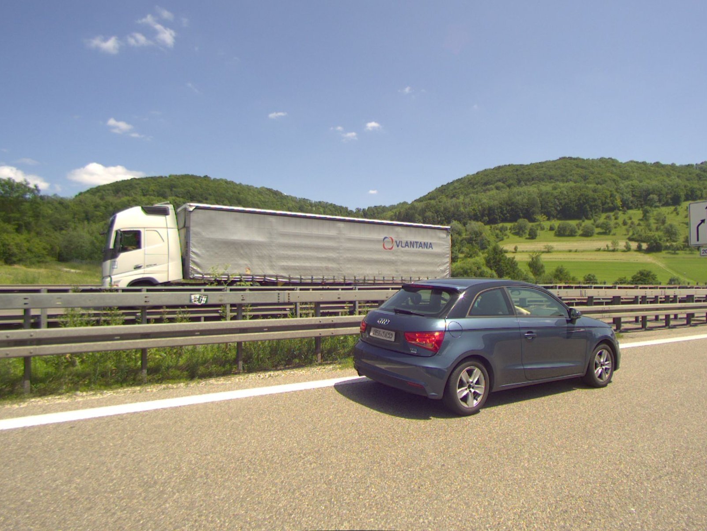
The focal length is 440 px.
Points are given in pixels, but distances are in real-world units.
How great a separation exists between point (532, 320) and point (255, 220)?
586 inches

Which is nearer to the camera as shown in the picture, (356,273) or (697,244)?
(697,244)

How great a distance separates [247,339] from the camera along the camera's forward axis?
7045mm

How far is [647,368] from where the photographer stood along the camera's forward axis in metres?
6.75

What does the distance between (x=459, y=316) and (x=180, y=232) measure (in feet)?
48.7

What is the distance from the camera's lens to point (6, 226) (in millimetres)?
53287

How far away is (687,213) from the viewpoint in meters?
16.4

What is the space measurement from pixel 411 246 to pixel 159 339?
17773mm

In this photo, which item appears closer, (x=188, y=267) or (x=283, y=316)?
(x=283, y=316)

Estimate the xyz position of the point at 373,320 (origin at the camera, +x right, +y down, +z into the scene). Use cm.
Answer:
(21, 54, 444)

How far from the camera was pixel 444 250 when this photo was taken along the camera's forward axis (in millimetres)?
23674

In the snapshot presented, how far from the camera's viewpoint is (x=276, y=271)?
61.8 ft

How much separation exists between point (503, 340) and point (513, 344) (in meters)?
0.19

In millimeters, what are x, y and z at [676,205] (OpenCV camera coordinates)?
(12659, -2257, 16966)

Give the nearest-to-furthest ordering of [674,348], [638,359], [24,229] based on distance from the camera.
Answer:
[638,359] < [674,348] < [24,229]

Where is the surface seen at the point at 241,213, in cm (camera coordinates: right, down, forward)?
(-465, -205, 1811)

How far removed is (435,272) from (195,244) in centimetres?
1229

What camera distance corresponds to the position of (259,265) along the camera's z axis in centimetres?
1852

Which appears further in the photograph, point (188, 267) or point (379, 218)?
point (379, 218)

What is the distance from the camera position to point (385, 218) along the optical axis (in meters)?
21.7

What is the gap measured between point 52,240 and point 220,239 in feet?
175

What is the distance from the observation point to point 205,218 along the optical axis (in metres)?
17.5

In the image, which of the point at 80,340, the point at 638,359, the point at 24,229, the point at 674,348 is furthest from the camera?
the point at 24,229
